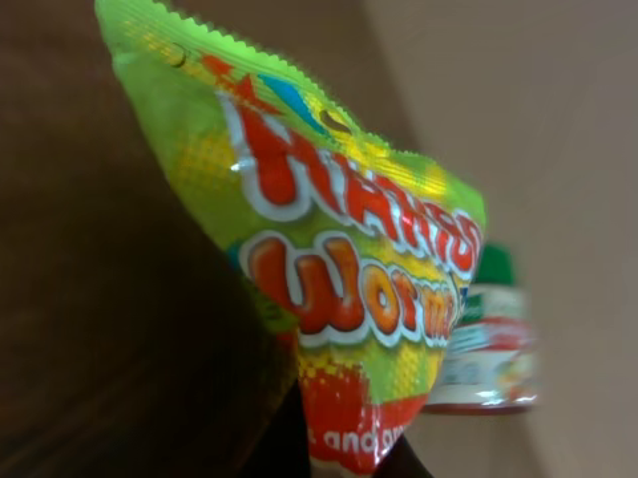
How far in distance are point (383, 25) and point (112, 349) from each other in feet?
1.116

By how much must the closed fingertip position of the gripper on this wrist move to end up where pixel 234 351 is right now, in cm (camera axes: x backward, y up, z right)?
(-6.0, -0.6, -3.4)

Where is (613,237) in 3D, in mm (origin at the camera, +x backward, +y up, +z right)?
(-361, 2, 255)

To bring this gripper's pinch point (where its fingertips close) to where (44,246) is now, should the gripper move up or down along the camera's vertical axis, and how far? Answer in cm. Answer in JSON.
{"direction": "up", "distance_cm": 3.3}

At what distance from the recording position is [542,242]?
0.377 meters

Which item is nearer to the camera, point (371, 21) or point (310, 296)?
point (310, 296)

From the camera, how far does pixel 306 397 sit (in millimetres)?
62

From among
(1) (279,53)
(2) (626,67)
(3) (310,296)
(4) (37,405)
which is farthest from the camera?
(2) (626,67)

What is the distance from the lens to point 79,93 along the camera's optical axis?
13.3cm

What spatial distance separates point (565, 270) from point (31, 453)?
0.400 m

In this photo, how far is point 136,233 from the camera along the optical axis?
13.6 cm

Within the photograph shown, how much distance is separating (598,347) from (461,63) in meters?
0.289

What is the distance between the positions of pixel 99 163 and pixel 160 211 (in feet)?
0.076

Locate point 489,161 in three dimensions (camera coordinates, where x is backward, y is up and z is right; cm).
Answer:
(-37.2, 6.8, 15.0)

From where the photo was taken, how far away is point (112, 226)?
131mm

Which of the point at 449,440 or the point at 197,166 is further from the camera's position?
the point at 449,440

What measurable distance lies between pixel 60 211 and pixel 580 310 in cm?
41.6

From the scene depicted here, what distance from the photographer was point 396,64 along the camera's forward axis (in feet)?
1.204

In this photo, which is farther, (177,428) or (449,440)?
(449,440)

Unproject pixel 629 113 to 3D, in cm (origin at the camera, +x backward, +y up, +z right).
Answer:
(-33.4, 10.1, 25.0)

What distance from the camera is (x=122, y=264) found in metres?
0.131

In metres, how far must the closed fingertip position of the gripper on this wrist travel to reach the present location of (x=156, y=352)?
0.064

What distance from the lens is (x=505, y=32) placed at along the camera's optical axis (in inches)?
13.48

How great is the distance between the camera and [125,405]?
0.396 ft

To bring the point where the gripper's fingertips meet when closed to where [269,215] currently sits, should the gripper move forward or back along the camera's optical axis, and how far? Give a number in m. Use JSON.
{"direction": "back", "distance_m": 0.031}

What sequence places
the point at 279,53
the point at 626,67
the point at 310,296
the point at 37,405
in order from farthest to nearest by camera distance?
the point at 626,67 > the point at 279,53 > the point at 37,405 > the point at 310,296

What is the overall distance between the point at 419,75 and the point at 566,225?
0.604 feet
